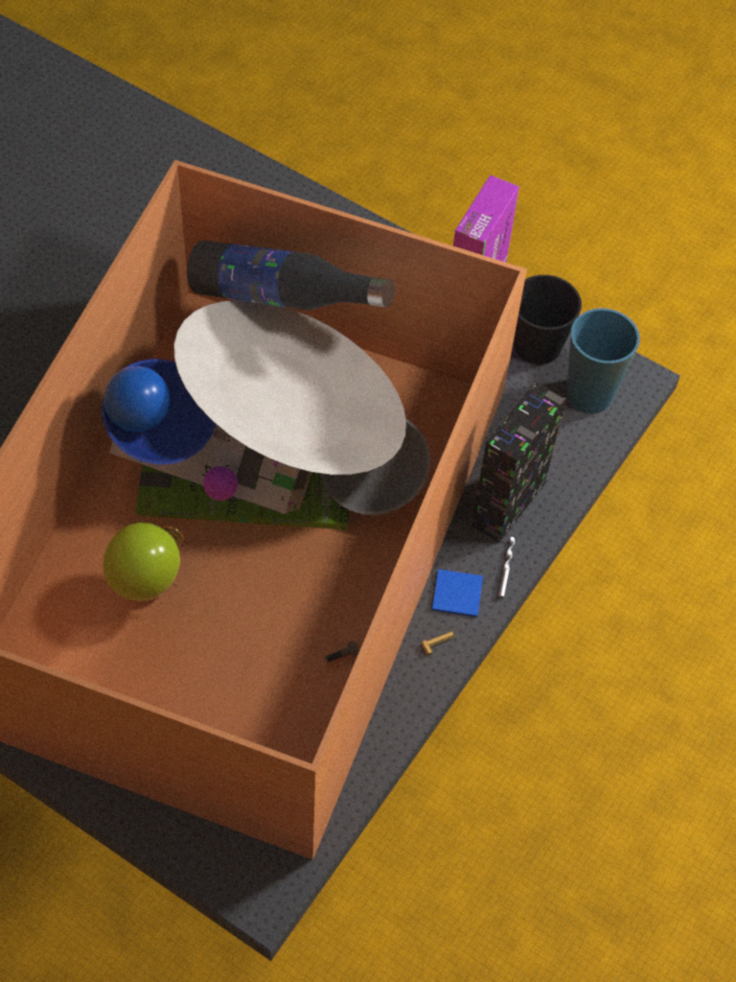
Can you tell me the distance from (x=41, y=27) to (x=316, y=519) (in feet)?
5.999

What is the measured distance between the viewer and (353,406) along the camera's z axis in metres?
1.758

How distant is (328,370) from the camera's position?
178.3cm

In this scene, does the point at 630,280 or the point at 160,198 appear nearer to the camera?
the point at 160,198

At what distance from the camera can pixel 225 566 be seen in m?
1.732

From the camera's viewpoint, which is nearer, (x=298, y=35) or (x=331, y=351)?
(x=331, y=351)

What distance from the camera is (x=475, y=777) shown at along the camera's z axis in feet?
7.851

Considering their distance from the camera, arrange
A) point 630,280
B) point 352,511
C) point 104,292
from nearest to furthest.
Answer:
point 104,292
point 352,511
point 630,280

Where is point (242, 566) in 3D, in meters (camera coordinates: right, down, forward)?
(-0.134, 0.081, 1.733)

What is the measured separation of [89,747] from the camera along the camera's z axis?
1.537 m

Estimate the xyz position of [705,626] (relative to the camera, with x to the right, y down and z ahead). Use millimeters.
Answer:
(531, 213, 2543)

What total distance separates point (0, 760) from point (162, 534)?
0.276 metres

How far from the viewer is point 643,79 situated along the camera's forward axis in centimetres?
319.0

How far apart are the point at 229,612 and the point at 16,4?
1966mm

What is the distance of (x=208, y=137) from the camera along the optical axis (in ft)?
6.788

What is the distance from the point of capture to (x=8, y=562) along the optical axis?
1.644 m

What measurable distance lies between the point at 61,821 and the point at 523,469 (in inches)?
40.24
